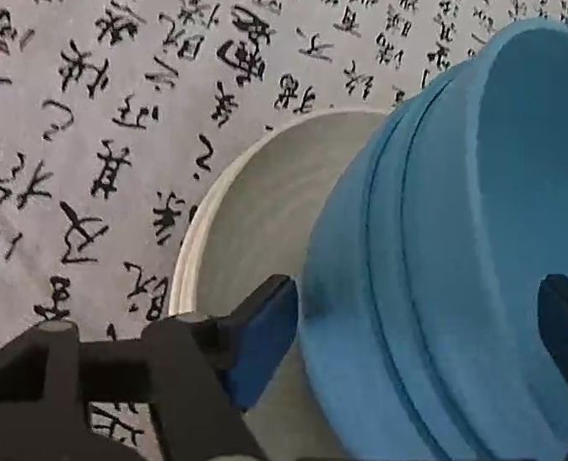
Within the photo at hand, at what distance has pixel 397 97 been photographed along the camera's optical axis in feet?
1.06

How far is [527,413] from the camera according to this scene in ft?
0.33

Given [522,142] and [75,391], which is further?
[522,142]

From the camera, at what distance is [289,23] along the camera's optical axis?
0.979 ft

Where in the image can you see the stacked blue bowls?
(509, 248)

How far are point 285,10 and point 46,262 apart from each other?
0.17 metres

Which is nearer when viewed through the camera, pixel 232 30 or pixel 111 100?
pixel 111 100

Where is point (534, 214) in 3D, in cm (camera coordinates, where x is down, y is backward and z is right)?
(-0.5, -21.8, 9.1)

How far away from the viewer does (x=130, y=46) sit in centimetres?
24.2

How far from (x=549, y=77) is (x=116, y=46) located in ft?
0.54

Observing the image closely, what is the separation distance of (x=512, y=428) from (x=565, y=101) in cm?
12.9

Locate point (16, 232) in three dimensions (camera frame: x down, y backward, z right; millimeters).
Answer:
(3, -194, -88)

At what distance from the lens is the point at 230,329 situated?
0.363 feet

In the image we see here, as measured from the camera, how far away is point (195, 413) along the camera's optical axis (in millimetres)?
78

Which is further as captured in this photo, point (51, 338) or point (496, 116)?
point (496, 116)

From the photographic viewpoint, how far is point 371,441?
0.14 m

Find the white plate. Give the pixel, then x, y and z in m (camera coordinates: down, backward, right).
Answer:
(256, 189), at (-0.014, -0.211, -0.009)

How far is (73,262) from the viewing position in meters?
0.20
